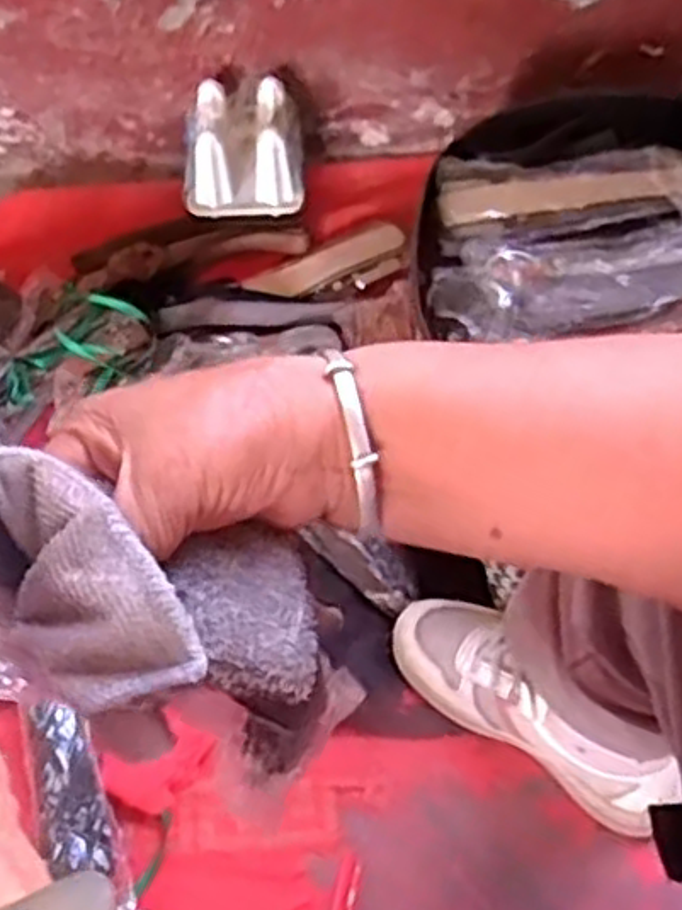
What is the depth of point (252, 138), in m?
1.000
